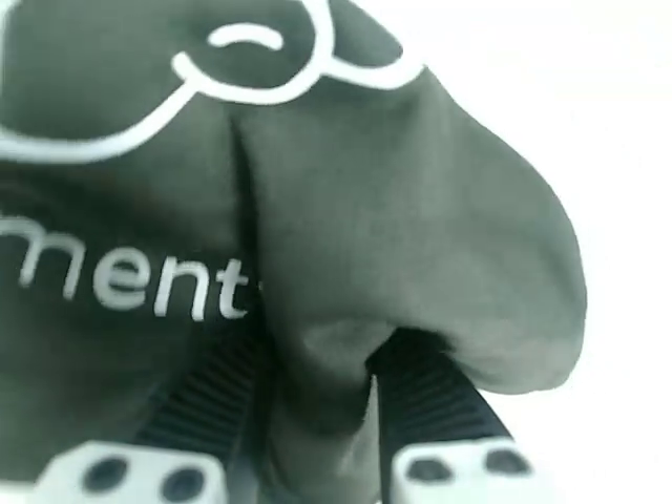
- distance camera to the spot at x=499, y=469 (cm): 7.5
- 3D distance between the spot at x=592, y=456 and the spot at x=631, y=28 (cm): 15.9
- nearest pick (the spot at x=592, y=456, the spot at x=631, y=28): spot at x=631, y=28
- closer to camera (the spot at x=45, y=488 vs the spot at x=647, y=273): spot at x=45, y=488
